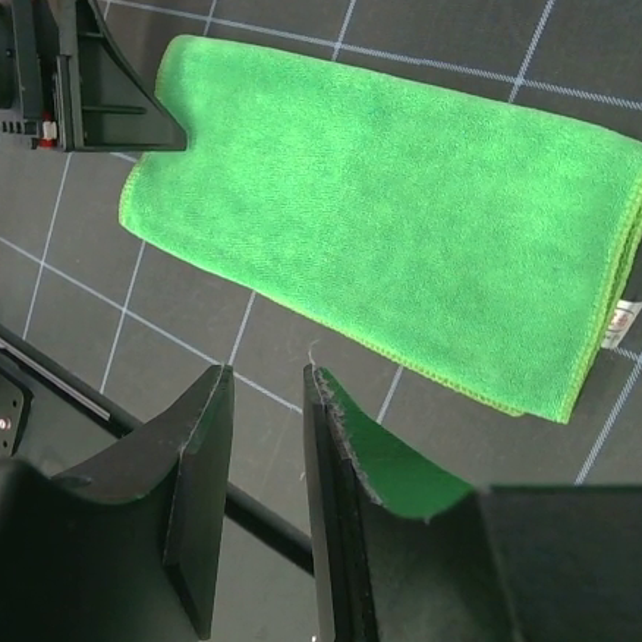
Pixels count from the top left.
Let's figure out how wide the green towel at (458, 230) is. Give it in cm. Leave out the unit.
13.8
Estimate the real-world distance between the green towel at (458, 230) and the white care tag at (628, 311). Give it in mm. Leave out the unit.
87
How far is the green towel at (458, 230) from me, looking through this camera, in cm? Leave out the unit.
29.3
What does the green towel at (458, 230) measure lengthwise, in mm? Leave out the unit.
277
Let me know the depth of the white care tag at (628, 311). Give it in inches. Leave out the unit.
10.5
